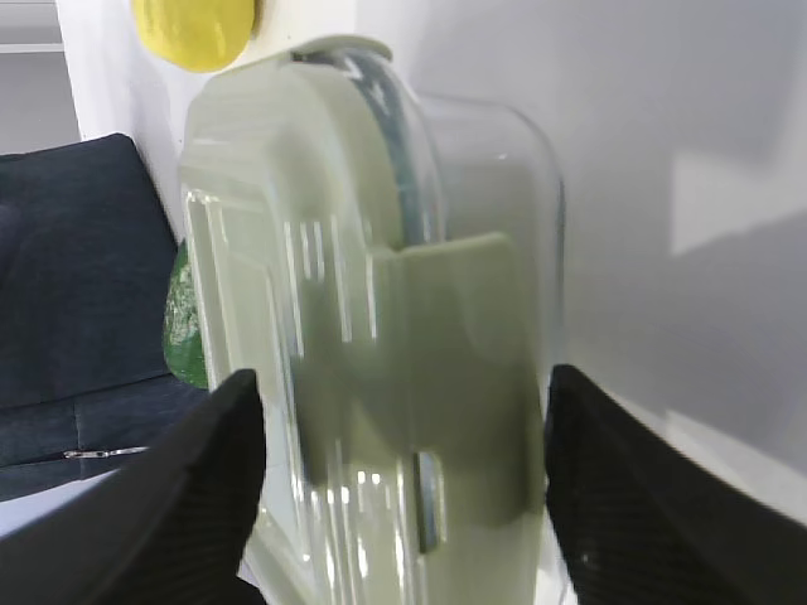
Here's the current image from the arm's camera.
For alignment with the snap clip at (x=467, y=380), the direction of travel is right.
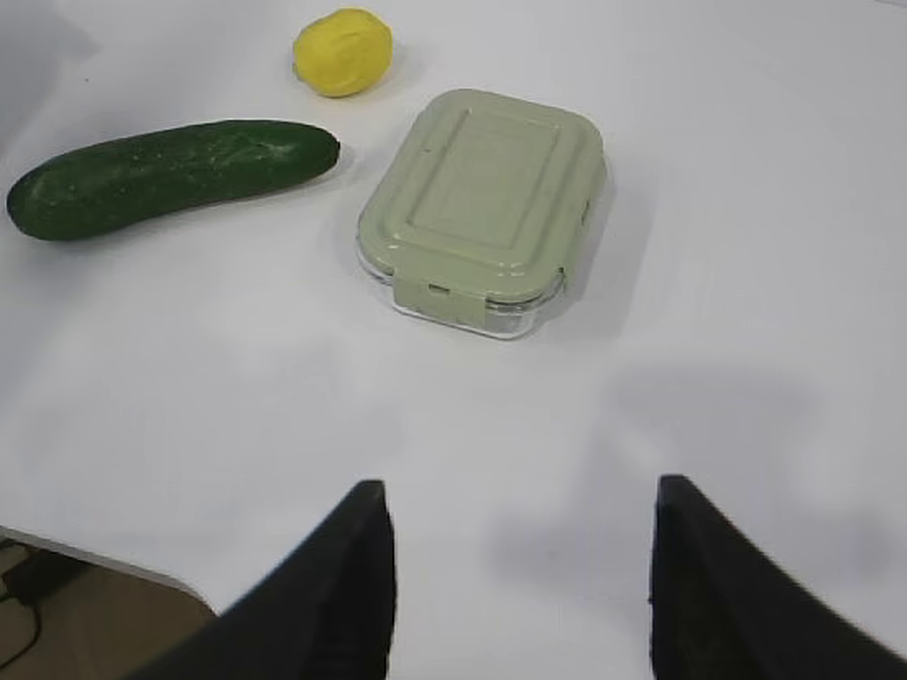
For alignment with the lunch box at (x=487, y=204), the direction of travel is left.
